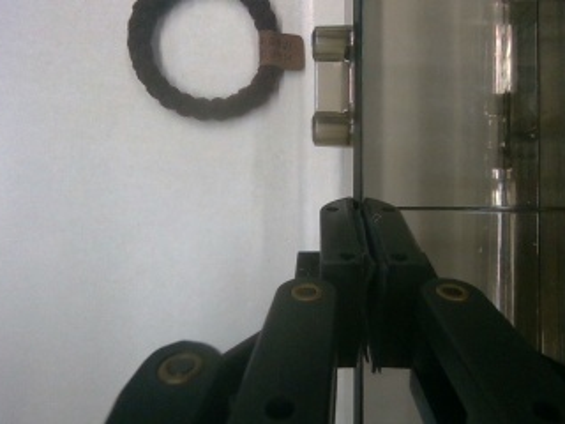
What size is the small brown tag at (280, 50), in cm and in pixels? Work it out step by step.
True size ≈ 1.7 cm
Endpoints: (260, 50), (302, 50)
Size in pixels = 302 − 260 = 42 px
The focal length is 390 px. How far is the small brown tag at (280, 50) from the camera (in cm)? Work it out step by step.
Depth = focal length × true size / size in pixels = 390 × 1.7 / 42 = 15.8 cm
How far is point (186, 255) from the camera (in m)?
0.150
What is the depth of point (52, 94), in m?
0.145
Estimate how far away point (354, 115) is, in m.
0.093
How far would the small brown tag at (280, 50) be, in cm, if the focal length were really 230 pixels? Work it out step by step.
Depth = focal length × true size / size in pixels = 230 × 1.7 / 42 = 9.3 cm
